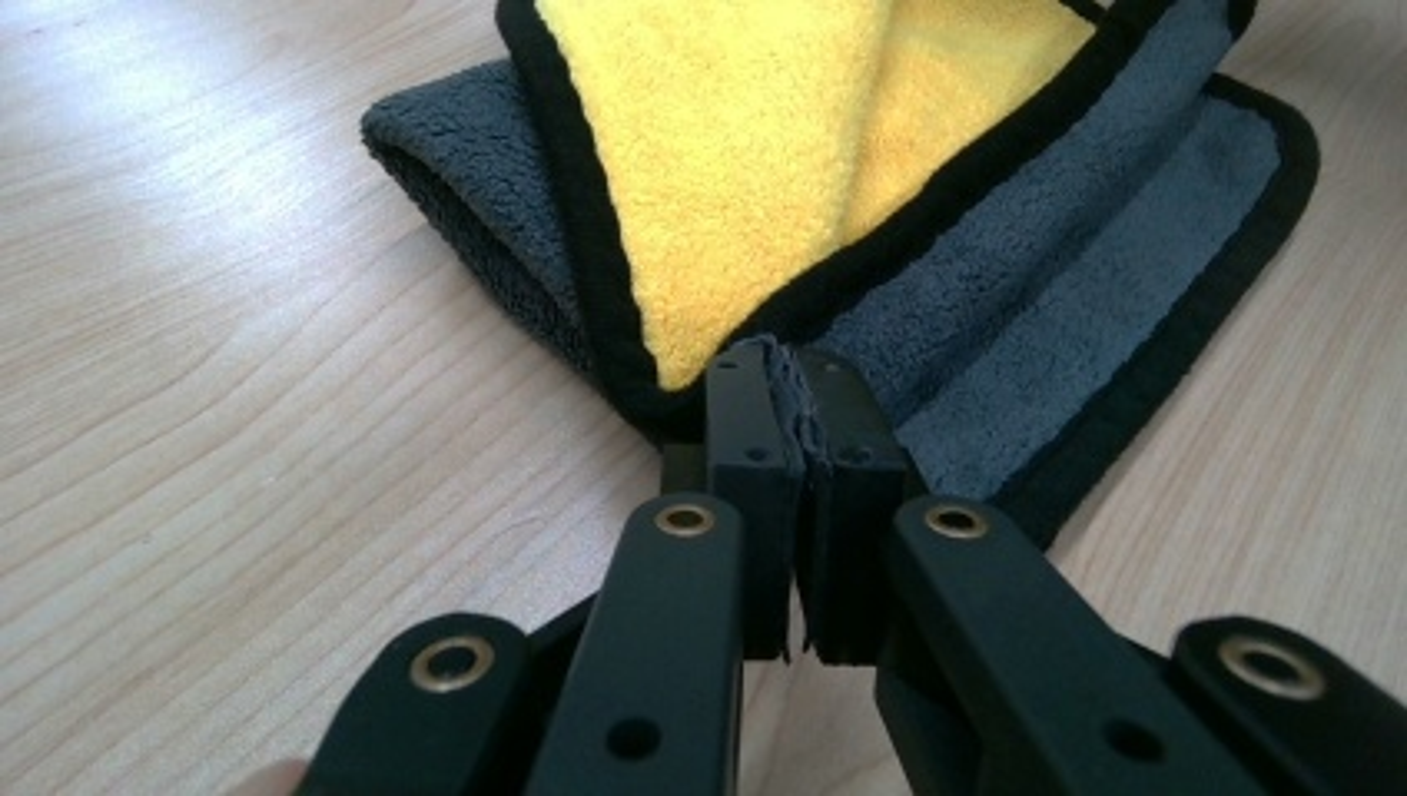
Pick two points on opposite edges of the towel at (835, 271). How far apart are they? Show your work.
Actual size ≈ 17.7 cm
Edges: (476, 271), (1256, 271)
Size in the image = 1256 - 476 = 780 px
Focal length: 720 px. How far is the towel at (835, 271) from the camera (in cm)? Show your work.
Depth = focal length × actual size / size in the image = 720 × 17.7 / 780 = 16.3 cm
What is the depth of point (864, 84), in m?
0.161
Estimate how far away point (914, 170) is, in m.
0.161
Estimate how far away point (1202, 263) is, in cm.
16.7
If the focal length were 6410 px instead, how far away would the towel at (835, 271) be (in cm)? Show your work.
Depth = focal length × actual size / size in the image = 6410 × 17.7 / 780 = 145.5 cm
